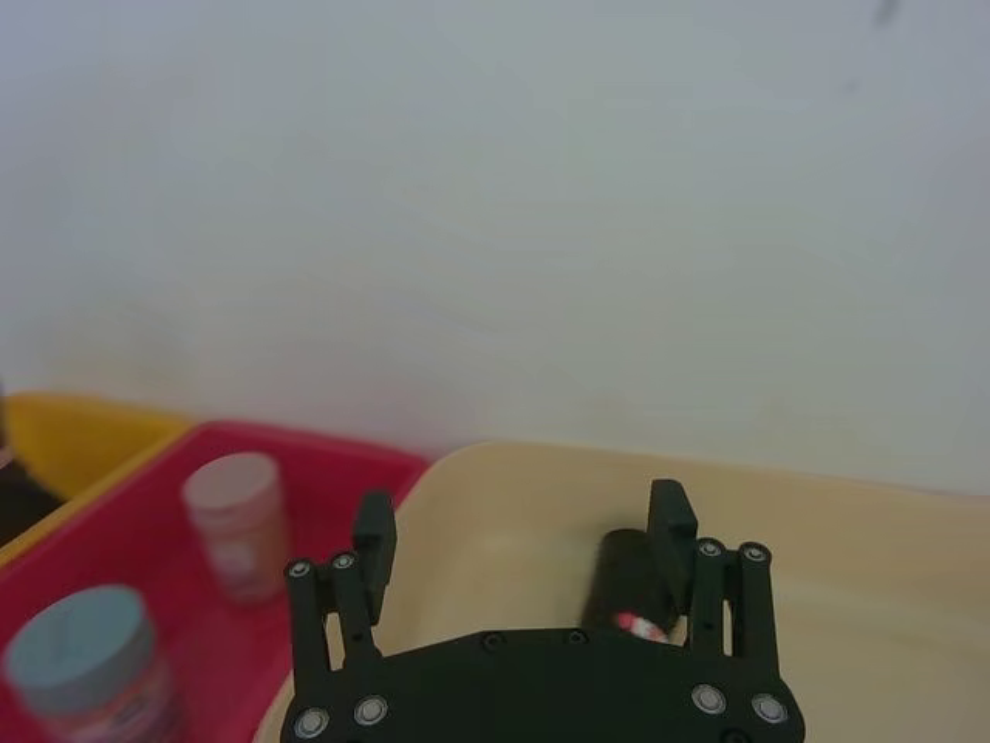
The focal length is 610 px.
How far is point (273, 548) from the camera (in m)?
0.356
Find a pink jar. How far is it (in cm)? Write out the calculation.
Location: (232, 496)
Endpoints: (226, 457), (251, 600)
Apparent size = √((251 - 226)² + (600 - 457)²) = 145 px
Physical size ≈ 8.7 cm
Distance from the camera = focal length × physical size / apparent size = 610 × 8.7 / 145 = 36.6 cm
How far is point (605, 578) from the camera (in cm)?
34.5
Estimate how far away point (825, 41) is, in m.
0.242
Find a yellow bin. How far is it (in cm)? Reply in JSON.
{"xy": [78, 441], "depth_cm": 46.3}
